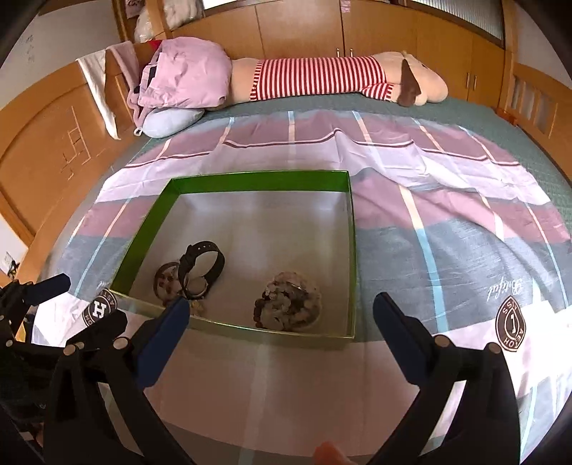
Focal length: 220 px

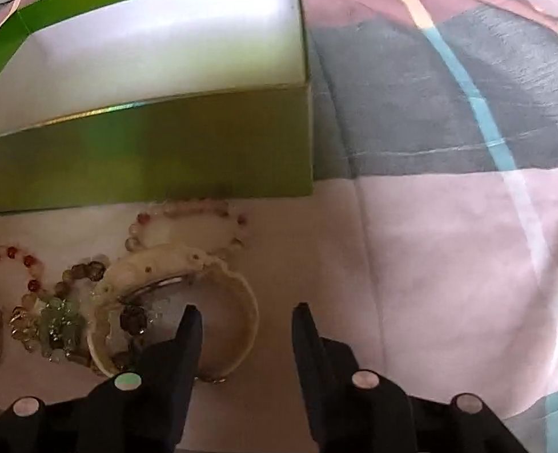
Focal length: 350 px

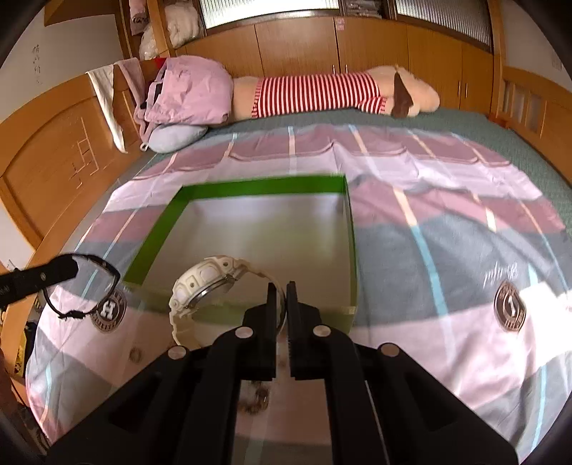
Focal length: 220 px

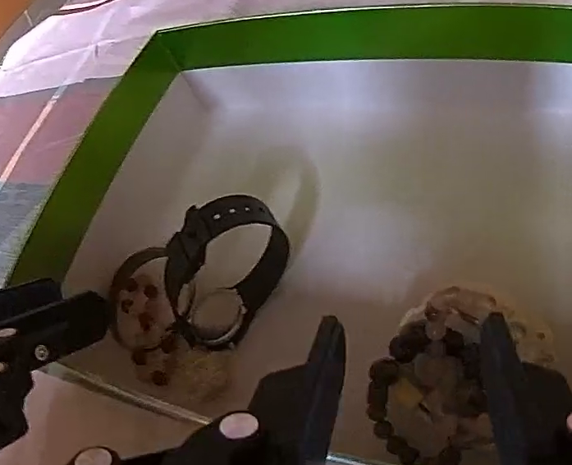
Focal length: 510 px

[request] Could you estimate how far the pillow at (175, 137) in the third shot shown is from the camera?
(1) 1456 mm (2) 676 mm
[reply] 2
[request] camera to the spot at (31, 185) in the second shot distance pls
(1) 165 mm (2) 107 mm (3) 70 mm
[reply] 1
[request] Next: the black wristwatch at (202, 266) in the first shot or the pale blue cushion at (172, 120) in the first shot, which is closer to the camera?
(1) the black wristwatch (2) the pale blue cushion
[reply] 1
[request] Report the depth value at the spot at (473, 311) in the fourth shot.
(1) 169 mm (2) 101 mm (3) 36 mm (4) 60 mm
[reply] 1
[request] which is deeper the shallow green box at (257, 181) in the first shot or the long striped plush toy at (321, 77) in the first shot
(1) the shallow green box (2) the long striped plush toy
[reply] 2
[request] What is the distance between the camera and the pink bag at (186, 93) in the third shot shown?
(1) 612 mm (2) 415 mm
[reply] 1
